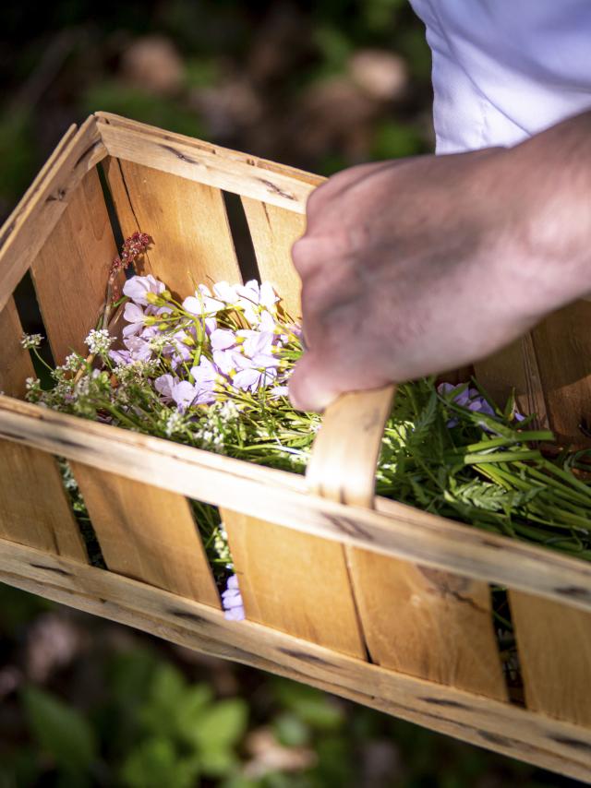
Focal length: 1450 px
* **the purple flower at (466, 401) est. width:** 1.1 inches.
* **the basket handle at (350, 447) breadth:** 1.2 inches.
* **the green leaf at (60, 730) physical width:** 1.5 inches.
* **foreground pick, the green leaf at (60, 730) vs the basket handle at (350, 447):** The basket handle.
